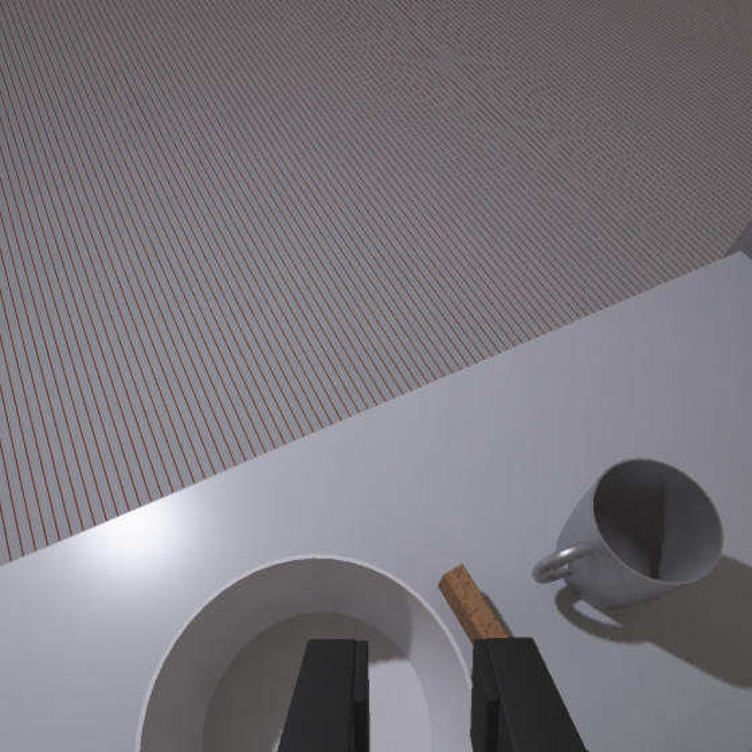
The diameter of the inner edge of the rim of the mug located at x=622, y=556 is 76 millimetres.
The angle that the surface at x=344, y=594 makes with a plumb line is 10°.
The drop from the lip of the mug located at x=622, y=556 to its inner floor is 88 millimetres.
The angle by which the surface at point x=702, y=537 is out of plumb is 1°.
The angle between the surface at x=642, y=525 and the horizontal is 84°.
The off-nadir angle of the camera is 33°.
